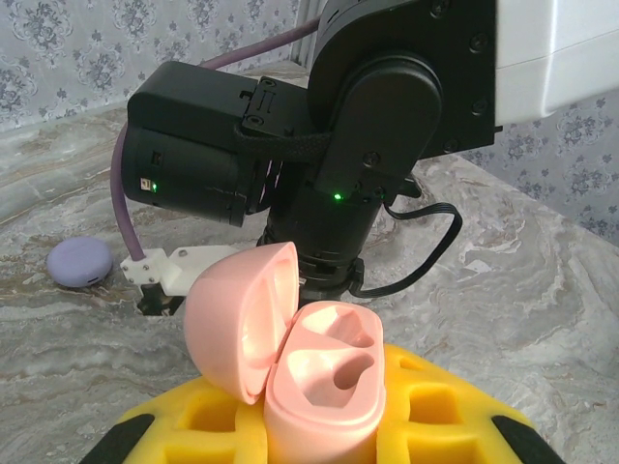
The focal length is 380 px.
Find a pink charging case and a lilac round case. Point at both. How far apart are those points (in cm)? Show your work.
Pink charging case: at (314, 360), depth ≈ 7.2 cm
Lilac round case: at (80, 261), depth ≈ 32.2 cm
Difference across the image ≈ 19.6 cm
Depth difference = 32.2 - 7.2 = 25.0 cm
Distance = √(difference across the image² + depth difference²) = √(19.6² + 25.0²) = 31.8 cm
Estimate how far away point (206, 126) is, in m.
0.157
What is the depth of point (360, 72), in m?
0.127
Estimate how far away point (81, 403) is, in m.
0.265
